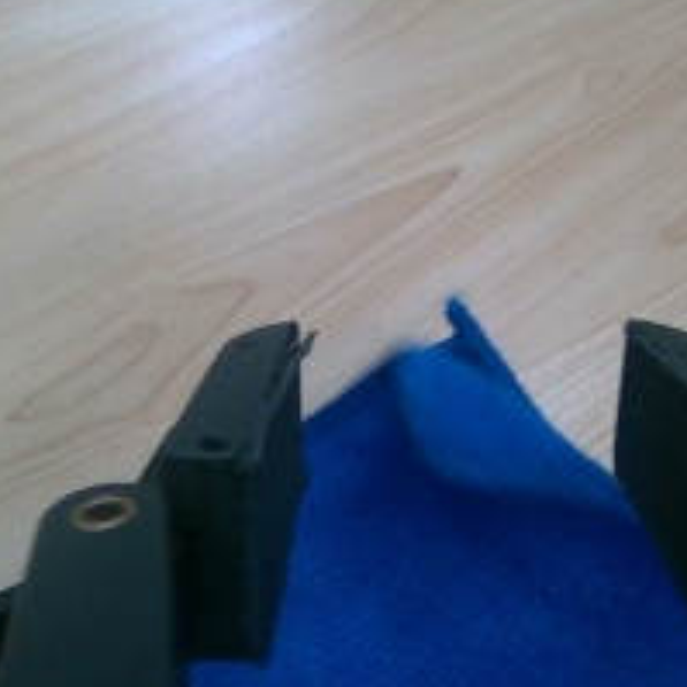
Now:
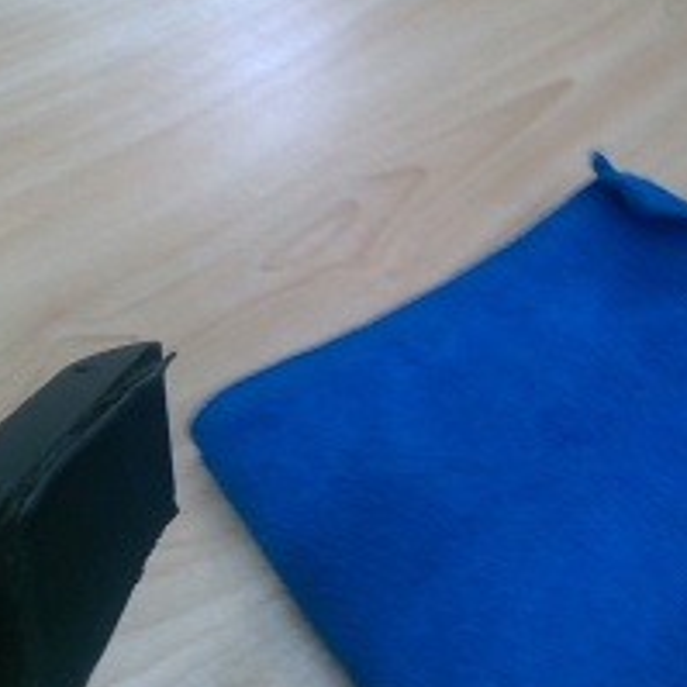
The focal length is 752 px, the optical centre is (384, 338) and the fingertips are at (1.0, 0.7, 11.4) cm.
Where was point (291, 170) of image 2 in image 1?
[81, 274]
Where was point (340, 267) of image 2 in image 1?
[114, 422]
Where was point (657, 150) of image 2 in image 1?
[552, 271]
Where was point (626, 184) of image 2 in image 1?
[481, 343]
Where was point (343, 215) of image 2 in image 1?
[135, 344]
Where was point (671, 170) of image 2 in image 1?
[565, 301]
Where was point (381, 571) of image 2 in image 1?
out of view
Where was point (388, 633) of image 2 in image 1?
out of view
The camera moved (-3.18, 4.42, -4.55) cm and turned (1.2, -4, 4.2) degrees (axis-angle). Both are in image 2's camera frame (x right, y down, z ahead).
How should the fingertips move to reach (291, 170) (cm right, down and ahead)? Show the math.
Same point in image 1: (81, 274)
Lens distortion: small
Without the rotation = (81, 274) rotated by (-1.2, 4, -4.2) degrees = (138, 311)
Parallax in x = 138 - 291 = -153 px
Pixels from centre = 138 - 384 = -246 px
Depth = (focal length × move right - pixels from centre × move ahead) / parallax = (752 × (-3.18) - (-246) × (-4.55)) / (-153) = (-2391.36 - 1119.3) / (-153) = -3510.66 / (-153) = 22.9 cm
Right of the camera = (x - centre x) × depth / focal length = (291 - 384) × 22.9 / 752 = -2.8 cm
Down from the camera = (y - centre y) × depth / focal length = (170 - 338) × 22.9 / 752 = -5.1 cm
From the fingertips = (right, down, depth) - fingertips = (-2.8, -5.1, 22.9) - (1.0, 0.7, 11.4) = (-3.8, -5.8, 11.5) cm
If I closed now, would that point be between the fingertips? no
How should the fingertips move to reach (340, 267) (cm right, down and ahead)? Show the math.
Same point in image 1: (114, 422)
Lens distortion: small
Without the rotation = (114, 422) rotated by (-1.2, 4, -4.2) degrees = (178, 453)
Parallax in y = 453 - 267 = 186 px
Pixels from centre = 453 - 338 = 115 px
Depth = (focal length × move down - pixels from centre × move ahead) / parallax = (752 × 4.42 - 115 × (-4.55)) / 186 = (3323.84 - (-523.25)) / 186 = 3847.09 / 186 = 20.7 cm
Right of the camera = (x - centre x) × depth / focal length = (340 - 384) × 20.7 / 752 = -1.2 cm
Down from the camera = (y - centre y) × depth / focal length = (267 - 338) × 20.7 / 752 = -2.0 cm
From the fingertips = (right, down, depth) - fingertips = (-1.2, -2.0, 20.7) - (1.0, 0.7, 11.4) = (-2.2, -2.7, 9.3) cm
If I closed now, would that point be between the fingertips? no
